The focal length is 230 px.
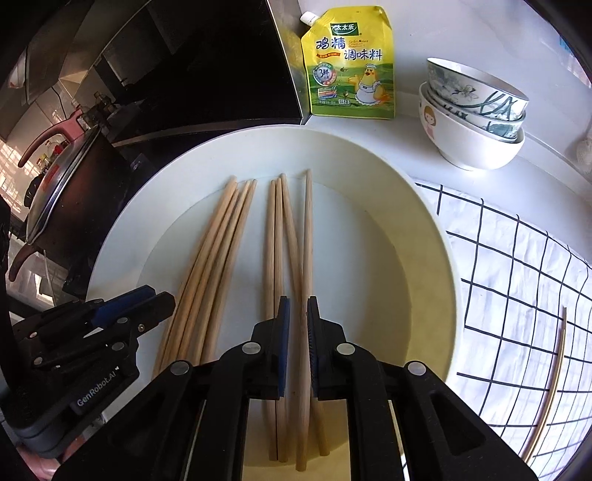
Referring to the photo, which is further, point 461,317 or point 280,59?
point 280,59

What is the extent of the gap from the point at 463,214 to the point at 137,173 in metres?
0.412

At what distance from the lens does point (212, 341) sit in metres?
0.160

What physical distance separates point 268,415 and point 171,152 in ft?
1.497

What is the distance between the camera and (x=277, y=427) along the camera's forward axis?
4.78 inches

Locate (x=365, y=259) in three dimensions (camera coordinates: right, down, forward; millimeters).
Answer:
(51, 5, 166)

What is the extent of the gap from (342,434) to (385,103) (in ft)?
1.211

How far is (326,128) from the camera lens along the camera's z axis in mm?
287

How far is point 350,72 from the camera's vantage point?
0.765 ft

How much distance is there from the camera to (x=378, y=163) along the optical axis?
13.7 centimetres

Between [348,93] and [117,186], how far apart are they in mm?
333

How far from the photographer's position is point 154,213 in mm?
208

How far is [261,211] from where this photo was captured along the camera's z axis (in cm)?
20.6

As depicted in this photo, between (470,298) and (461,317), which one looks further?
(470,298)

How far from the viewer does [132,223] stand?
0.626ft

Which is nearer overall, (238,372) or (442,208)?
(238,372)

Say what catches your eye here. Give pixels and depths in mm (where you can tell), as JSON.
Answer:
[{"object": "checked cloth", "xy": [518, 281]}, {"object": "large white plate", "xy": [425, 236], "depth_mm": 117}, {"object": "chopstick", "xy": [306, 236], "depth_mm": 180}, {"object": "yellow seasoning pouch", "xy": [350, 62], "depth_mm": 221}]

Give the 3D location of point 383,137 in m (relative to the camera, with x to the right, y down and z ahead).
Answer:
(0.114, -0.153, 0.259)
